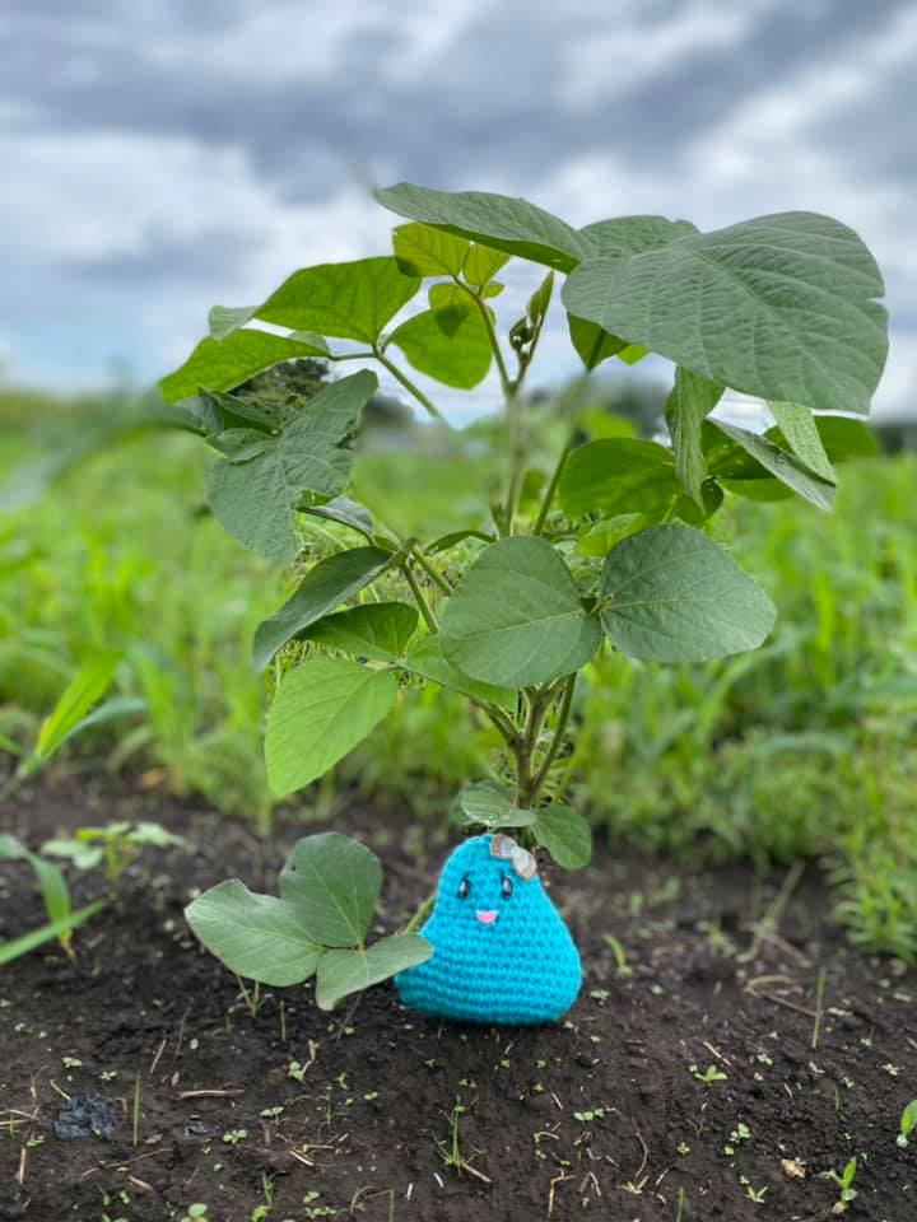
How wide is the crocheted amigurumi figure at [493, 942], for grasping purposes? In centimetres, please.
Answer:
around 7.5 centimetres
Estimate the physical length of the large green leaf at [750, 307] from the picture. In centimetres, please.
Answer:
around 11.0 centimetres
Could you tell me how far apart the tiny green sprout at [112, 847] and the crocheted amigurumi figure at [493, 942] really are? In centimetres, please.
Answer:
around 28.9 centimetres
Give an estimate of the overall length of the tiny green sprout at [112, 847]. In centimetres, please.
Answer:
around 7.3 centimetres
